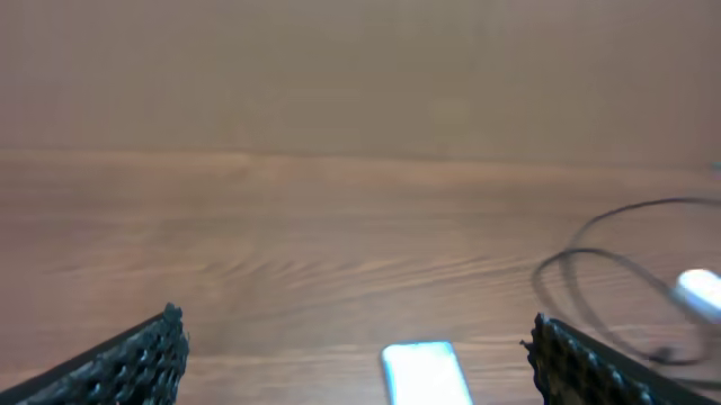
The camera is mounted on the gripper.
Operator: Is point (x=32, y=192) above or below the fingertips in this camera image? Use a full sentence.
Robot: Point (x=32, y=192) appears above the fingertips in the camera image.
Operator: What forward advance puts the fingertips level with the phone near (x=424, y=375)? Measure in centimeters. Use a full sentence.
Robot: Ignoring sideways offset, the phone near (x=424, y=375) is ahead of the fingertips along the approach axis by 18.7 cm.
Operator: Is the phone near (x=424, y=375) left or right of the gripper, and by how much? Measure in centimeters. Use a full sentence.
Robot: For the fingers to line up with the phone near (x=424, y=375), the hand should shift 6.5 cm right.
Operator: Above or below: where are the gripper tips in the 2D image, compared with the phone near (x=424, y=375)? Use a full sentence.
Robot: In the 2D image, the gripper tips are above the phone near (x=424, y=375).
